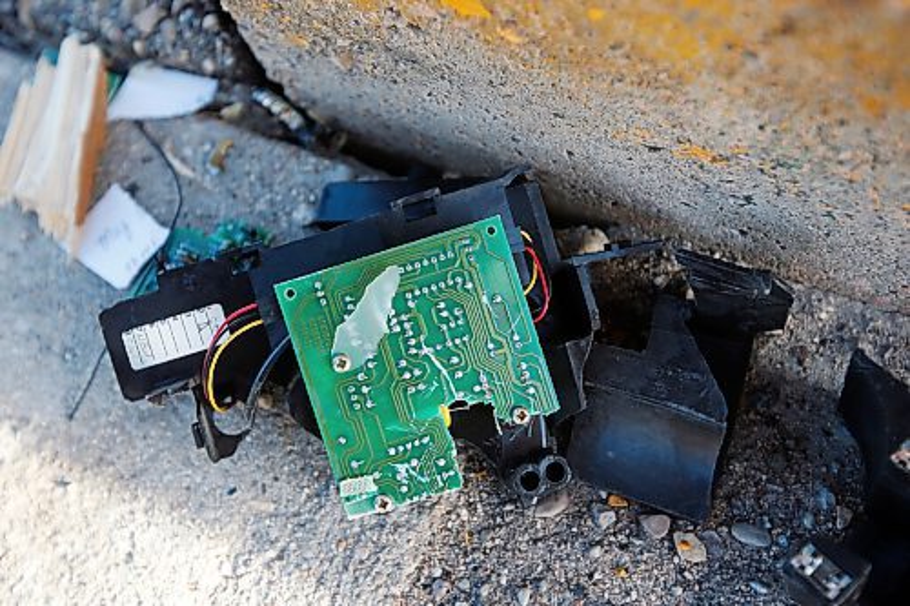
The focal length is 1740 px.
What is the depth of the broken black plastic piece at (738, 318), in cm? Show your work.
Opposite edges: (674, 252), (739, 395)
Physical size ≈ 6.2 cm
Apparent size = √((739 − 674)² + (395 − 252)²) = 157 px
Depth = focal length × physical size / apparent size = 1740 × 6.2 / 157 = 68.7 cm
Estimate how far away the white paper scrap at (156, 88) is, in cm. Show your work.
Opposite edges: (117, 91), (217, 89)
Physical size ≈ 4.6 cm
Apparent size = √((217 − 117)² + (91 − 89)²) = 100 px
Depth = focal length × physical size / apparent size = 1740 × 4.6 / 100 = 80.0 cm
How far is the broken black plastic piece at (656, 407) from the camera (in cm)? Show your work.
Opposite edges: (678, 300), (632, 500)
Physical size ≈ 8.0 cm
Apparent size = √((678 − 632)² + (500 − 300)²) = 205 px
Depth = focal length × physical size / apparent size = 1740 × 8.0 / 205 = 67.9 cm
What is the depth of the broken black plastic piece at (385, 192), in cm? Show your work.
Opposite edges: (311, 226), (481, 178)
Physical size ≈ 7.5 cm
Apparent size = √((481 − 311)² + (226 − 178)²) = 177 px
Depth = focal length × physical size / apparent size = 1740 × 7.5 / 177 = 73.7 cm
